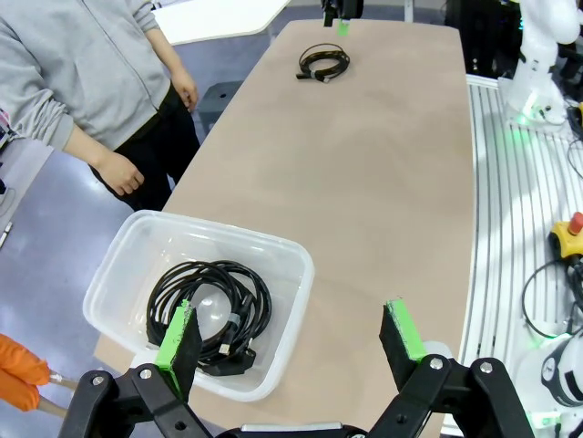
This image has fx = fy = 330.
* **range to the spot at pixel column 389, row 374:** 415 mm
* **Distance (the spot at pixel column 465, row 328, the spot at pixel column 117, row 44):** 1052 mm
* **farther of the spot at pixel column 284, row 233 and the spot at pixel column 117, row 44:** The spot at pixel column 117, row 44
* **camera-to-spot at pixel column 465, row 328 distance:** 553 mm
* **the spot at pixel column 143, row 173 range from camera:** 940 mm
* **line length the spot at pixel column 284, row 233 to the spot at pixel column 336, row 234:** 90 mm
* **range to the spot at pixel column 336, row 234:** 550 mm
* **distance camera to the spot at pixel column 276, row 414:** 415 mm
